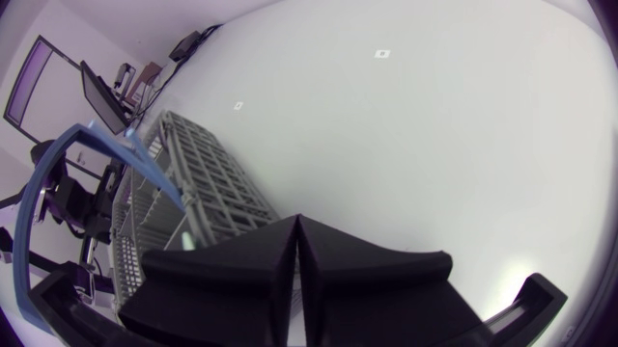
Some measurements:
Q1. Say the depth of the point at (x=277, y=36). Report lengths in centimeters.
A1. About 39.5 centimeters.

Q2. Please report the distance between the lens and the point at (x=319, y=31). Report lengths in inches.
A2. About 12.8 inches.

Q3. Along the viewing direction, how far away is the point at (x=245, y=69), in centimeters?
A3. About 39.6 centimeters.

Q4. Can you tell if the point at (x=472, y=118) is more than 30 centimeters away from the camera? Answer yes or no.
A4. No.

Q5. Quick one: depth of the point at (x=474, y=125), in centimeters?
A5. About 14.6 centimeters.

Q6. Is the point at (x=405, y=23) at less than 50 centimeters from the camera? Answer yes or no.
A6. Yes.

